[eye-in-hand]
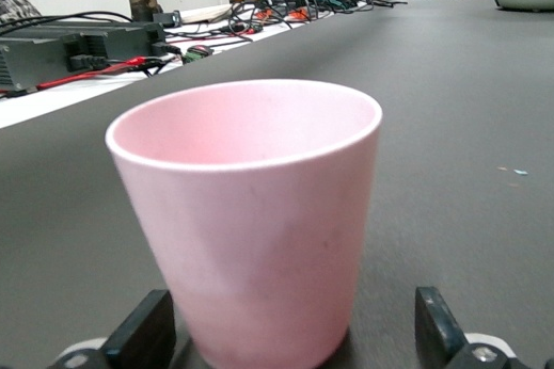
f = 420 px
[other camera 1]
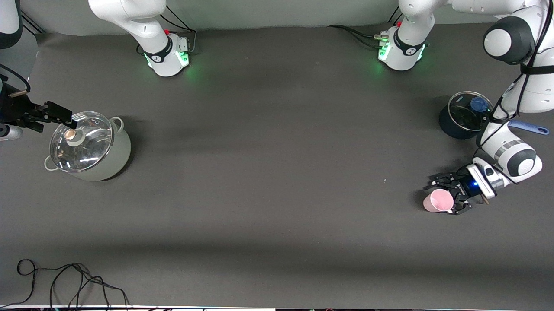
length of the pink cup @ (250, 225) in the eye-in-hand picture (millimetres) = 96
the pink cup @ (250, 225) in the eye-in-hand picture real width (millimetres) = 63
